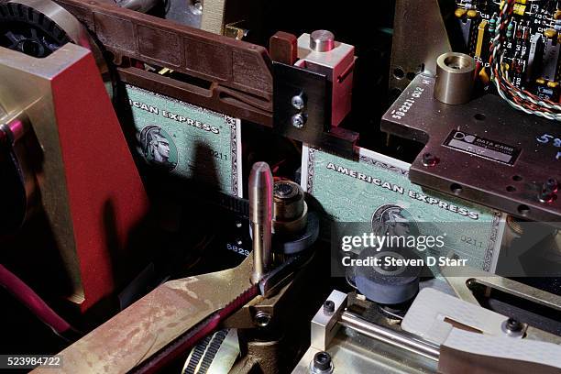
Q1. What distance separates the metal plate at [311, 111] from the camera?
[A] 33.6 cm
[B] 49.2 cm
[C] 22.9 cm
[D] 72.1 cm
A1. [B]

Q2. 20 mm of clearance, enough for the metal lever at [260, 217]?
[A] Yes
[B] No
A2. [A]

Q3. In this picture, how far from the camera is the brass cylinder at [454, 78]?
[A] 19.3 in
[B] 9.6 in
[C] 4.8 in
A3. [A]

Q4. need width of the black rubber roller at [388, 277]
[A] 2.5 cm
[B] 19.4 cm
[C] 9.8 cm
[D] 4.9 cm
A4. [A]

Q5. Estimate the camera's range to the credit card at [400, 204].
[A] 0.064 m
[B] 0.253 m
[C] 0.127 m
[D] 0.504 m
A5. [D]

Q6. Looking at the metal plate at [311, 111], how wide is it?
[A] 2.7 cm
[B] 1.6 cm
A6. [A]

